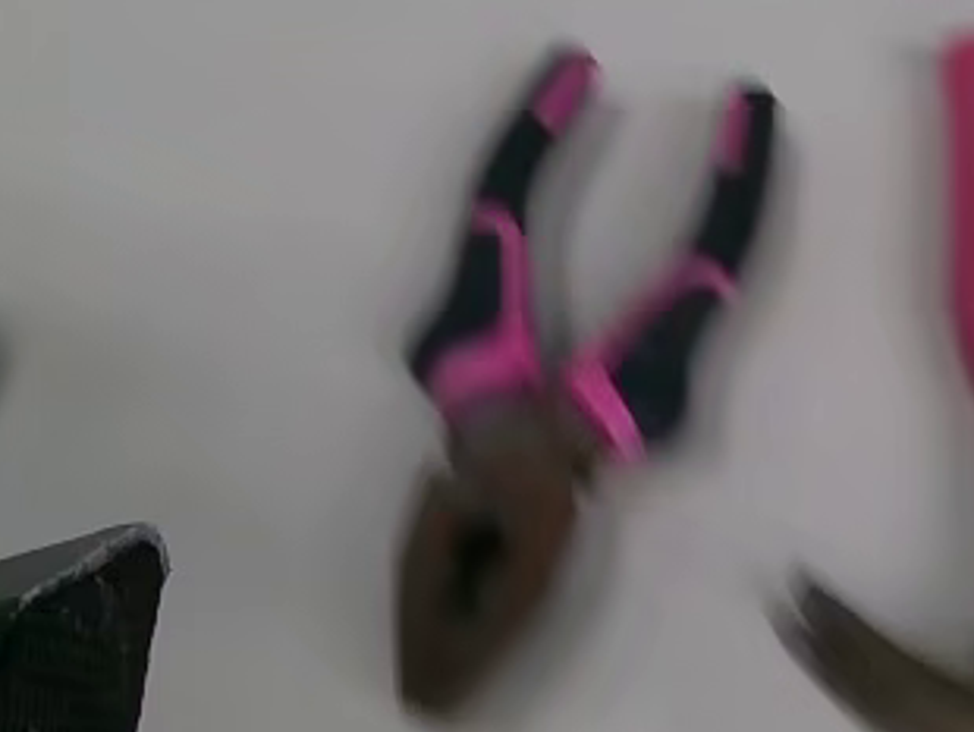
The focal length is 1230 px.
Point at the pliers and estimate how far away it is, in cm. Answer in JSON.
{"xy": [529, 438], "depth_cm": 20.0}
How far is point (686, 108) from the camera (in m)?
0.267
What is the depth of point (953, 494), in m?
0.208
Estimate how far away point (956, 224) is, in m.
0.240
